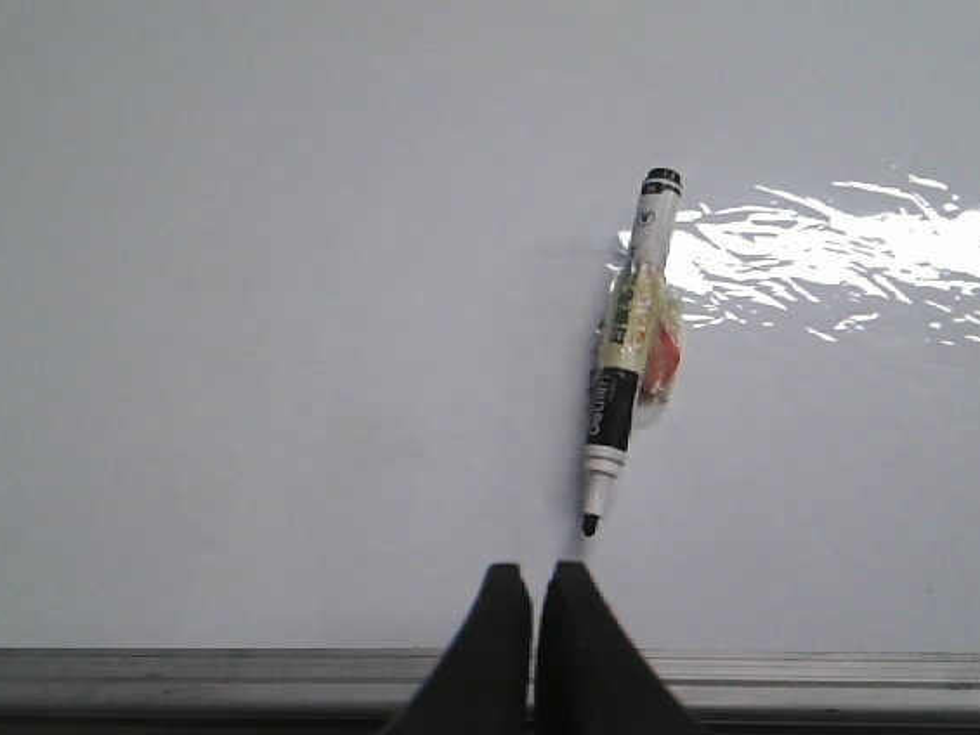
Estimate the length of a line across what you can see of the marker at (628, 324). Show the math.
Real size ≈ 13.8 cm
Endpoints: (585, 534), (660, 169)
Size in the image = √((660 - 585)² + (534 - 169)²) = 373 px
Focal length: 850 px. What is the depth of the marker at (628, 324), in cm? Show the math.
Distance = focal length · real size / size in the image = 850 · 13.8 / 373 = 31.4 cm
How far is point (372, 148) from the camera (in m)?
0.35
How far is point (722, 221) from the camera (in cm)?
34.0
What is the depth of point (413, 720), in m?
0.08
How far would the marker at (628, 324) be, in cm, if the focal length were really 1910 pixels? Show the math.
Distance = focal length · real size / size in the image = 1910 · 13.8 / 373 = 70.7 cm
